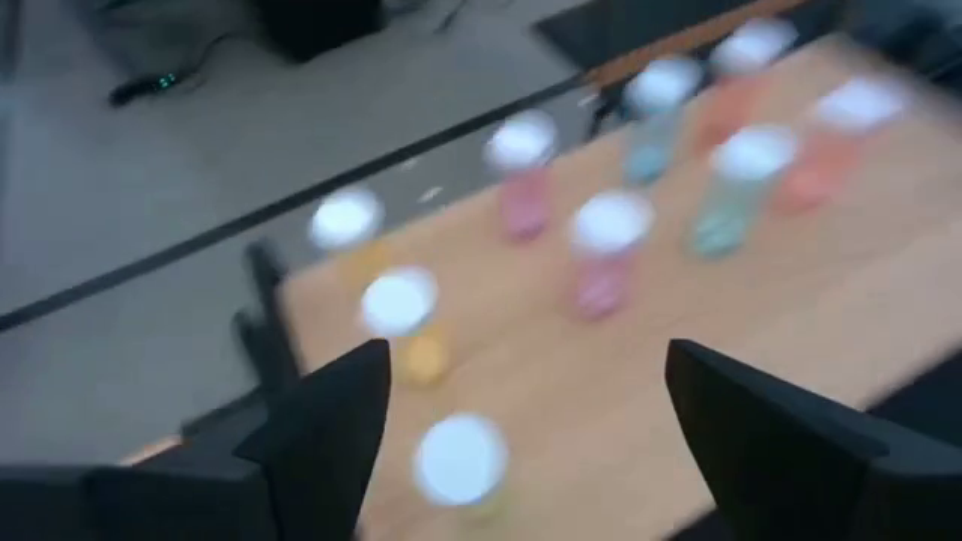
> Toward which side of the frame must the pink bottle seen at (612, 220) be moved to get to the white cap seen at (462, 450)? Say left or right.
left
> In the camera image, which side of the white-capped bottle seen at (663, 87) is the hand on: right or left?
left
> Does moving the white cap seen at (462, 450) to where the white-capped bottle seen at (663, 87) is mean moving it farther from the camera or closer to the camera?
farther
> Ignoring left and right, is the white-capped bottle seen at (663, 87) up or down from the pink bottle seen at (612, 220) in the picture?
up
